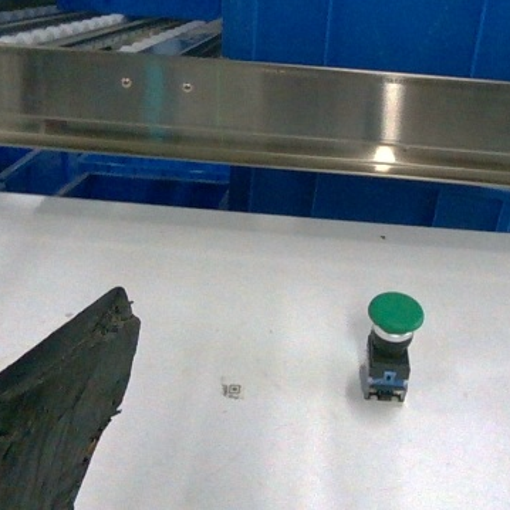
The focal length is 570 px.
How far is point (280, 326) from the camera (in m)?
0.470
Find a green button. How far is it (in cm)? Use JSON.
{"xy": [397, 311], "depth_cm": 39.0}
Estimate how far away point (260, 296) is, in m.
0.500
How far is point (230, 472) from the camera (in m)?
0.361
